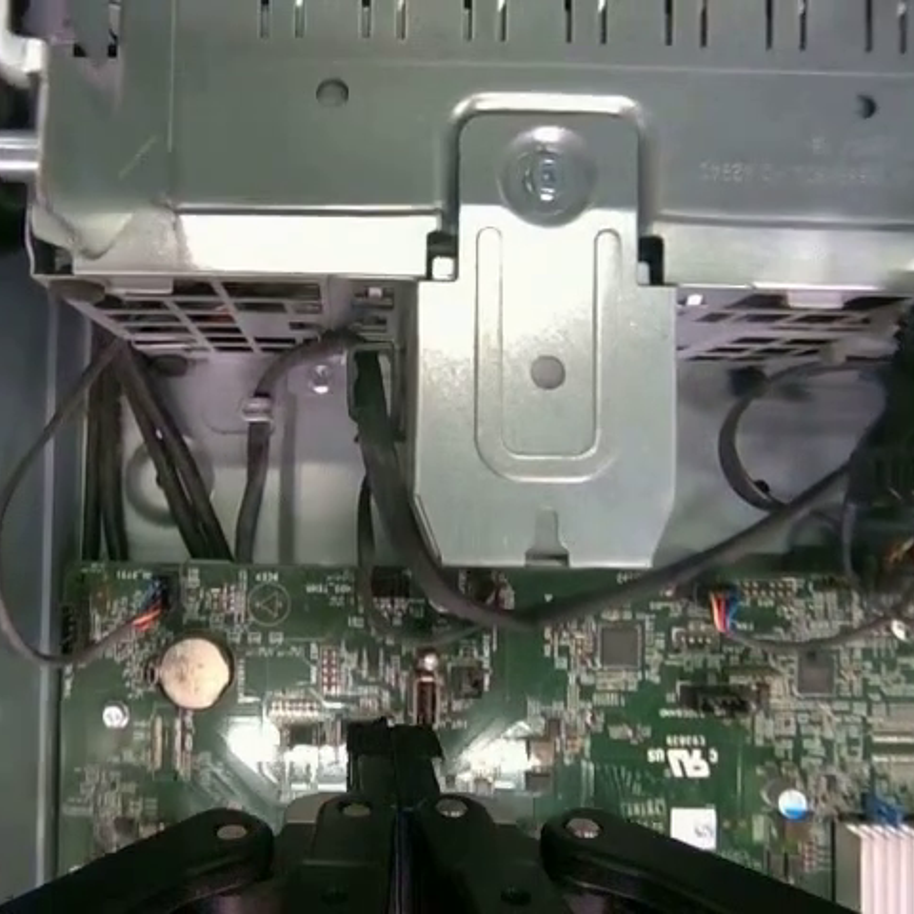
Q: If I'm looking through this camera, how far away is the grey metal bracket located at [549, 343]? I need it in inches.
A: Around 5.5in
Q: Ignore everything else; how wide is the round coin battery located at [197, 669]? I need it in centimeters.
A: Around 2.1cm
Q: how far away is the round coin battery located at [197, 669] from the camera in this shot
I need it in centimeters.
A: Around 21.4cm
